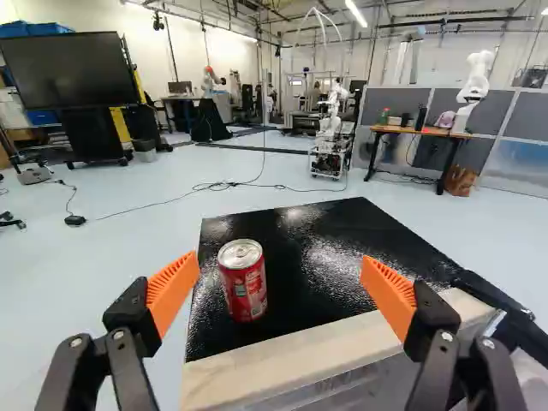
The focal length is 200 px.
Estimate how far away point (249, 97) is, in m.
7.635
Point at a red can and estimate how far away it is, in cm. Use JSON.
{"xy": [241, 259], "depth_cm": 26.2}
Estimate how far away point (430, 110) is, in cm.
270.3
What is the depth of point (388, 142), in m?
3.112
